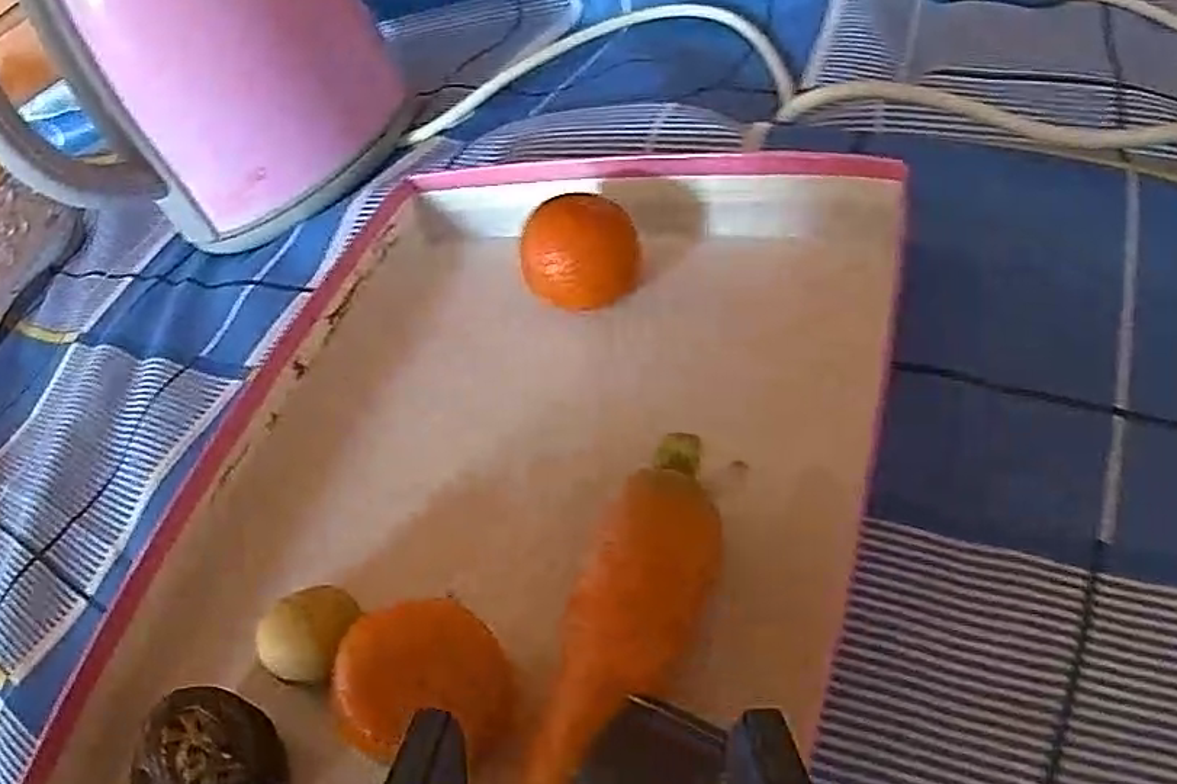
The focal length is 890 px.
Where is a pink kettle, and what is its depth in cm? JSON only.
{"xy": [198, 13], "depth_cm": 31.5}
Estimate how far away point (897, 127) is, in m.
0.282
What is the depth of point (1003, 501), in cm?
20.4
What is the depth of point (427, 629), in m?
0.189
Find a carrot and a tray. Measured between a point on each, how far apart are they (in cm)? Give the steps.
Carrot: pixel (650, 571), depth ≈ 18.9 cm
Tray: pixel (424, 407), depth ≈ 27.9 cm
Difference across the image ≈ 7.9 cm
Depth difference = 27.9 - 18.9 = 9.0 cm
Total distance = √(difference across the image² + depth difference²) = √(7.9² + 9.0²) = 12.0 cm
